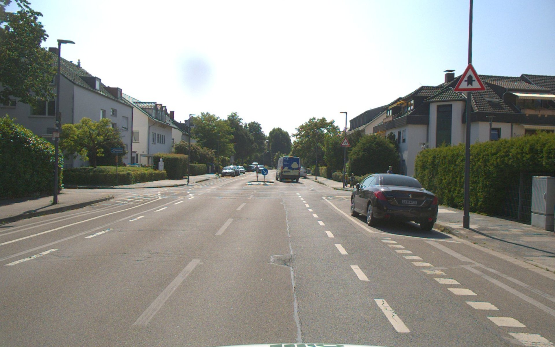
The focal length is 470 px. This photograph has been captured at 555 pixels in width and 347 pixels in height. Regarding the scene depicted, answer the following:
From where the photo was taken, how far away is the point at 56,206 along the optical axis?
16.4 m

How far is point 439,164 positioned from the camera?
21050 mm

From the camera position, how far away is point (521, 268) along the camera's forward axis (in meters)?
7.80

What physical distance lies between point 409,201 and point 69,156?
3324cm

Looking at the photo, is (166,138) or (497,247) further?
(166,138)

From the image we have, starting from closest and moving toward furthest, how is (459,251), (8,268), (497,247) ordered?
(8,268)
(459,251)
(497,247)

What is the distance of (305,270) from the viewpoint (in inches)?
273

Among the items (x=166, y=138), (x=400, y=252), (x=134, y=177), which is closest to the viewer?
(x=400, y=252)

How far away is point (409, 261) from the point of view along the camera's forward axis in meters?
7.72

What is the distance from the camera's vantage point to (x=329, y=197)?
2417cm

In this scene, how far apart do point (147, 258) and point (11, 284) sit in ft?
6.89

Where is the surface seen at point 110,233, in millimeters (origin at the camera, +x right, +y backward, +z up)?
(-3903, -10646, -1356)

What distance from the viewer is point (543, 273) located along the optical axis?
24.4 ft

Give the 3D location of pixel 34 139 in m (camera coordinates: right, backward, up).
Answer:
(-10.00, -18.84, 1.21)

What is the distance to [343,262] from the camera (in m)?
7.37

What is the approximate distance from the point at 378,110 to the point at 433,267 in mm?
63004

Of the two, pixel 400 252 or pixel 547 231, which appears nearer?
pixel 400 252

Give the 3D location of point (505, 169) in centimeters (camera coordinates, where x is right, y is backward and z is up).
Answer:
(726, -1518, 3)

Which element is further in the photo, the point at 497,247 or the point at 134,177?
the point at 134,177

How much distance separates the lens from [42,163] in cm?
1998

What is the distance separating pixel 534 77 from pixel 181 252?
160 feet

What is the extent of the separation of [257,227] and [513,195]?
32.2 feet

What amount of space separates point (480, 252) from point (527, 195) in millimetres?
7221
